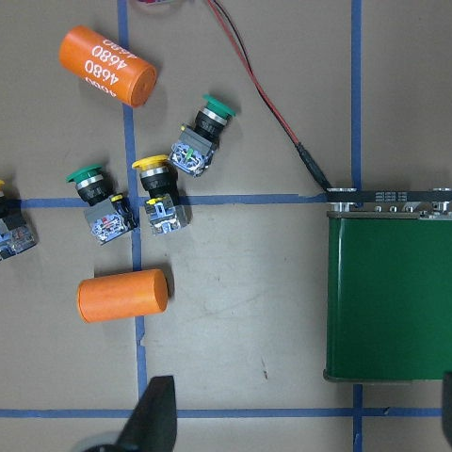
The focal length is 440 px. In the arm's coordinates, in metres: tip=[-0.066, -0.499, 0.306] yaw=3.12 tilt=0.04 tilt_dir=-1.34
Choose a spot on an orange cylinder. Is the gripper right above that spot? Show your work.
Orange cylinder: pixel (95, 58)
Going straight down, the gripper lands at: (287, 258)
Gap right in the picture: about -0.178 m
Gap up in the picture: about 0.201 m
Picture right, in the arm's axes = (cos(yaw), sin(yaw)) = (cos(3.12), sin(3.12)) = (-1.000, 0.022)
Picture up, in the arm's axes = (-sin(yaw), cos(yaw)) = (-0.022, -1.000)
Move = gap right * picture right + gap up * picture up = -0.178 * (-1.000, 0.022) + 0.201 * (-0.022, -1.000) = (0.174, -0.205) m
New position = tip + move = (-0.066, -0.499) + (0.174, -0.205) = (0.108, -0.704) m
Length of the move = sqrt(0.174^2 + (-0.205)^2) = 0.269 m
Lined up (within 0.02 m)? 0.269 >= 0.02, so no
